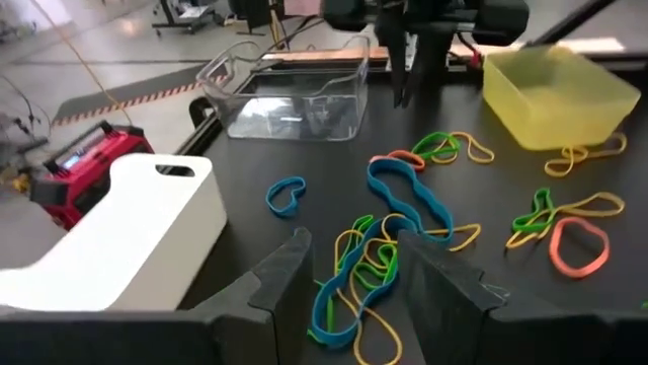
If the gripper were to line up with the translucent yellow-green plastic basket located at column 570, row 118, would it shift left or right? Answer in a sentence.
With respect to the fingers, the translucent yellow-green plastic basket located at column 570, row 118 is located on the right.
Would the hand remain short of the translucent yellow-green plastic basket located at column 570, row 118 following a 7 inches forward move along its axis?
yes
